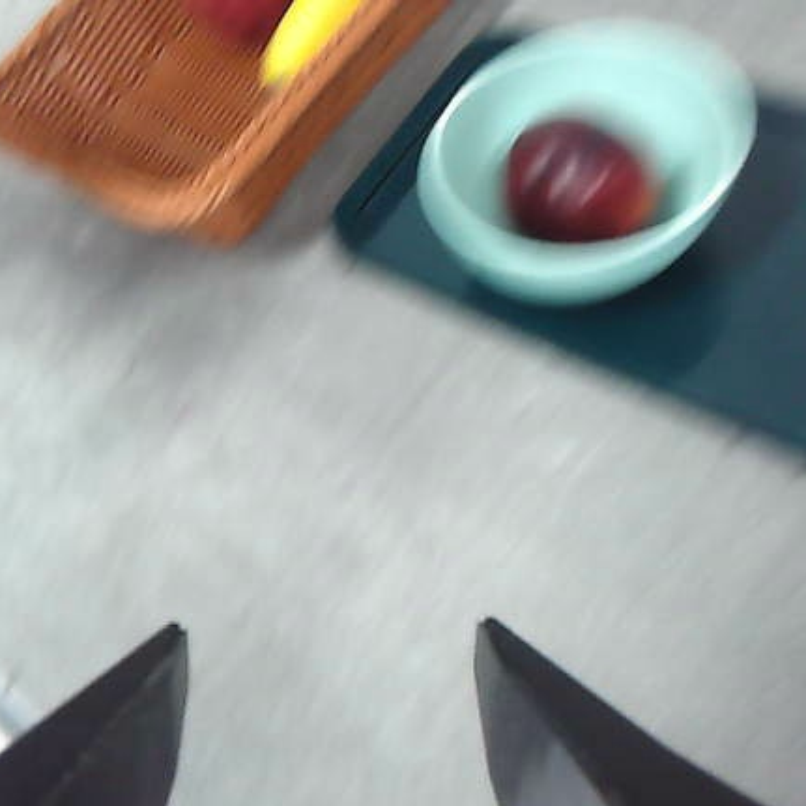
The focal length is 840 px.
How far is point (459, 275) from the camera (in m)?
0.388
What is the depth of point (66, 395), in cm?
42.9
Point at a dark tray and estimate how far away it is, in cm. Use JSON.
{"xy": [775, 328], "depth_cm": 33.1}
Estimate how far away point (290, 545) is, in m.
0.354
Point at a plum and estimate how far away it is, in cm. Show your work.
Pixel: (580, 187)
Opposite edges: (507, 180), (653, 180)
Apparent size = 653 - 507 = 146 px
Real size: about 5.6 cm
Depth = focal length * real size / apparent size = 840 * 5.6 / 146 = 32.2 cm
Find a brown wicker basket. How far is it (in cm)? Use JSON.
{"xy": [118, 94], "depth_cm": 50.5}
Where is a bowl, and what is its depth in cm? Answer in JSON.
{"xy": [651, 83], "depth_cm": 35.0}
